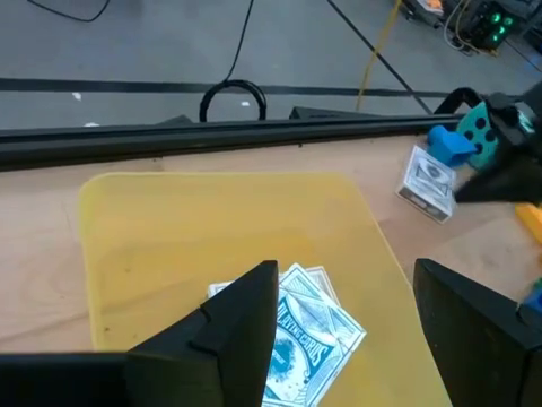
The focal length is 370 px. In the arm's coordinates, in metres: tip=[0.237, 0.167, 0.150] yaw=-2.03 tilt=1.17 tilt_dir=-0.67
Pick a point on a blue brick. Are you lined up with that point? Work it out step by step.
Blue brick: pixel (446, 143)
Spot straight below the gripper: below the picture
Offset right in the picture ≈ 0.242 m
Offset up in the picture ≈ 0.341 m
Picture right, in the arm's axes = (cos(yaw), sin(yaw)) = (cos(-2.03), sin(-2.03)) = (-0.443, -0.896)
Picture up, in the arm's axes = (-sin(yaw), cos(yaw)) = (0.896, -0.443)
Move = offset right * picture right + offset up * picture up = 0.242 * (-0.443, -0.896) + 0.341 * (0.896, -0.443) = (0.198, -0.368) m
Target = tip + move = (0.237, 0.167) + (0.198, -0.368) = (0.435, -0.201) m
Distance to move = sqrt(0.198^2 + (-0.368)^2) = 0.418 m
Lined up (within 0.02 m)? 0.418 >= 0.02, so no
